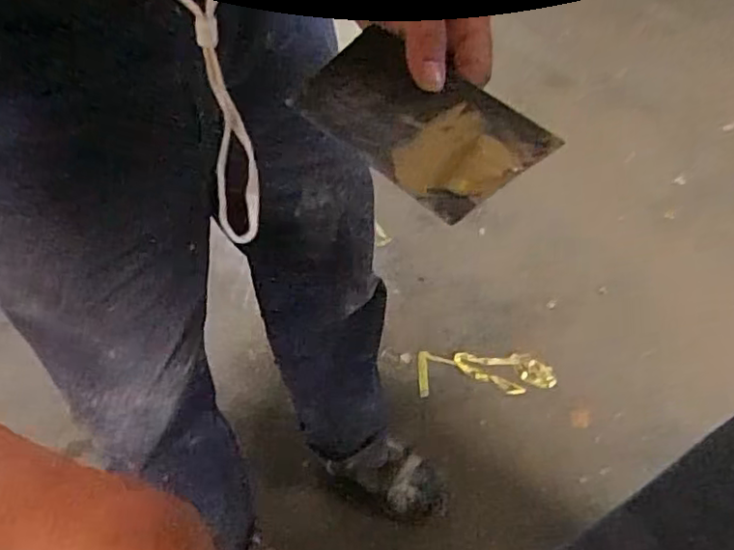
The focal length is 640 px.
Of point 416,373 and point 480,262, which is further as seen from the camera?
point 480,262

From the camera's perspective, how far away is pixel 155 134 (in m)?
0.579

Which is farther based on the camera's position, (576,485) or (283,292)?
(576,485)

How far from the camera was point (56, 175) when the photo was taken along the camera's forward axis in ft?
1.790

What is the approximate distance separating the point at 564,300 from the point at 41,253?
0.981m

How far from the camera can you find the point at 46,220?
55.7 centimetres

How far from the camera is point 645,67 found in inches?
81.64

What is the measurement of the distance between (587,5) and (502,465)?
5.940ft

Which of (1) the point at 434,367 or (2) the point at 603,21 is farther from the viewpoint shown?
(2) the point at 603,21

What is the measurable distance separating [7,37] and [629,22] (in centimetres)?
215.5

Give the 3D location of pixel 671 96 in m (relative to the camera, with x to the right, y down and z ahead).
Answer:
(0.963, -0.563, 2.011)

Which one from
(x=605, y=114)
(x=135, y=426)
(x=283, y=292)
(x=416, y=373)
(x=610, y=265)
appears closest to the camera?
(x=135, y=426)

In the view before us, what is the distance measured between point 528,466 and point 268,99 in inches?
29.14

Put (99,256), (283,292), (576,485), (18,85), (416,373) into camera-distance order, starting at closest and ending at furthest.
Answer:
(18,85)
(99,256)
(283,292)
(576,485)
(416,373)

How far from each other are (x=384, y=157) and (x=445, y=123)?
0.123 feet

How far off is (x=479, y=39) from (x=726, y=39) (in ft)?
6.615

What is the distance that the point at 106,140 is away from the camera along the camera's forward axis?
55.8 cm

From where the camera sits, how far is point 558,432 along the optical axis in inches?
42.64

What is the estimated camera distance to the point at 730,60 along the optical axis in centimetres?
193.3

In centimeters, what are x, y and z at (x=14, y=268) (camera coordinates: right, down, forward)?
(-31.7, -0.6, 57.2)

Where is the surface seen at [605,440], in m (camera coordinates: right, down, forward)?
(0.391, 0.272, 1.046)

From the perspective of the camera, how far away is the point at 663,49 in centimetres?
208.9

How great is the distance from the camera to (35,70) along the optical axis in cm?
50.3
